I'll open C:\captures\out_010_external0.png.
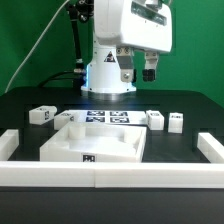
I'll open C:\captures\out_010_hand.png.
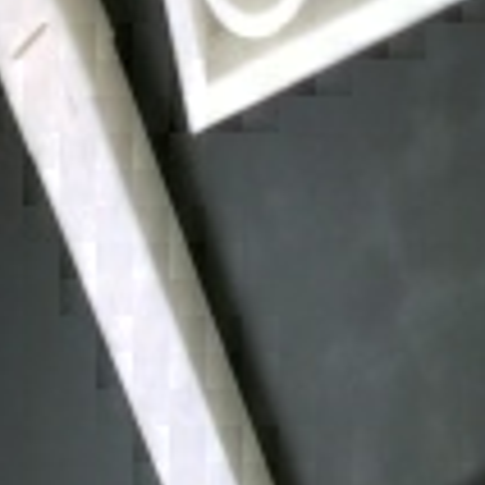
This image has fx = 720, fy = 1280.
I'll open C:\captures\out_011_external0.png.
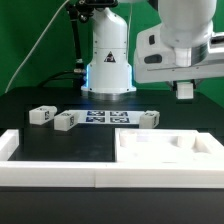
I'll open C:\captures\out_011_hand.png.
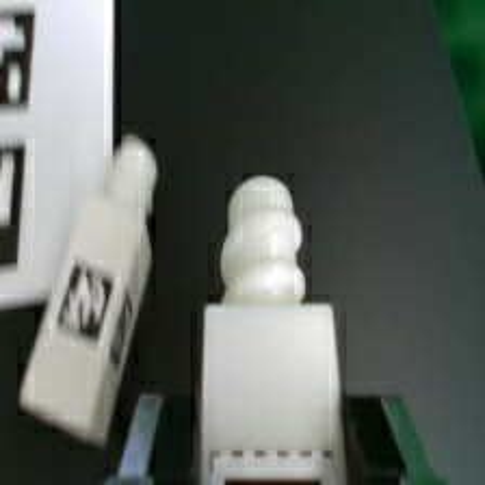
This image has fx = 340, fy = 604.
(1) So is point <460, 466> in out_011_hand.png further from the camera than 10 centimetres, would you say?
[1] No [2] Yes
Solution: [2] Yes
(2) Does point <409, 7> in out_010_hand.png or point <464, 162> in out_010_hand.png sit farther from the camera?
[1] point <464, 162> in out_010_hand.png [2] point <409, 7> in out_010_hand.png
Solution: [1] point <464, 162> in out_010_hand.png
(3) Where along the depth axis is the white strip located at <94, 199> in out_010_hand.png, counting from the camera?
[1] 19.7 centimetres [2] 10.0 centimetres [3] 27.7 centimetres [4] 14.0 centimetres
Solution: [1] 19.7 centimetres
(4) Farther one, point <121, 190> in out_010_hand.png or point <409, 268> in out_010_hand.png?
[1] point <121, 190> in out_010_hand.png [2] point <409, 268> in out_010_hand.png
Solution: [2] point <409, 268> in out_010_hand.png
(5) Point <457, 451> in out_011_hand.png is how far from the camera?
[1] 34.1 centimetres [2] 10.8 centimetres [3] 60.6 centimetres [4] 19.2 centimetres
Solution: [4] 19.2 centimetres
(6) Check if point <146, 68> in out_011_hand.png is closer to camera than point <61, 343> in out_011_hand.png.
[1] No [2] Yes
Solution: [1] No
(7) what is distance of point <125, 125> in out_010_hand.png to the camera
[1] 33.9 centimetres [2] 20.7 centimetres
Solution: [2] 20.7 centimetres
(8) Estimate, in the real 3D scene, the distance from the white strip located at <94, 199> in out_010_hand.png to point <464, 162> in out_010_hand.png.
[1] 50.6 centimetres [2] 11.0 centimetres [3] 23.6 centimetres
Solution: [2] 11.0 centimetres
